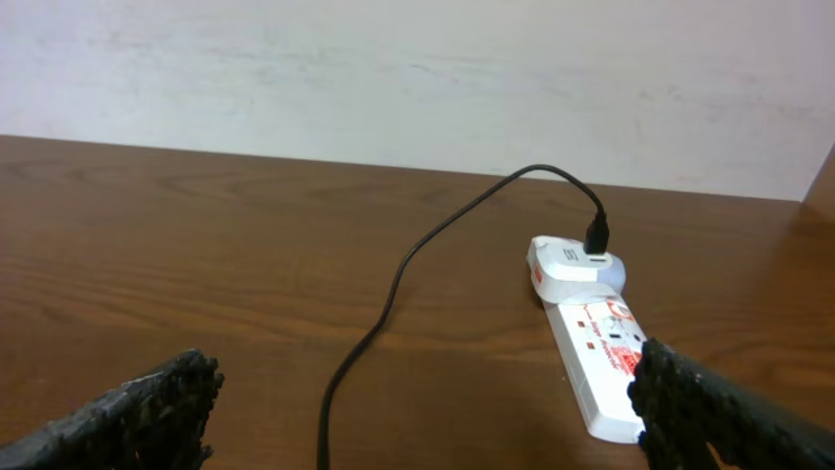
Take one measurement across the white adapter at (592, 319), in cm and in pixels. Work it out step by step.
Real size ≈ 15.6 cm
Endpoints: (566, 239), (634, 442)
Size in pixels = √((634 − 566)² + (442 − 239)²) = 214 px
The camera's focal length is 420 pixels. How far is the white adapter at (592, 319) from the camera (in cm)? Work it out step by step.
Distance from the camera = focal length × real size / size in pixels = 420 × 15.6 / 214 = 30.6 cm
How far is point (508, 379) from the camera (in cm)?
30.1
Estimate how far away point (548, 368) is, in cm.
31.2
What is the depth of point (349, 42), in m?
0.534
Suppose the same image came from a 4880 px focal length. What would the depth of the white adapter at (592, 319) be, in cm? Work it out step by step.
Distance from the camera = focal length × real size / size in pixels = 4880 × 15.6 / 214 = 355.7 cm
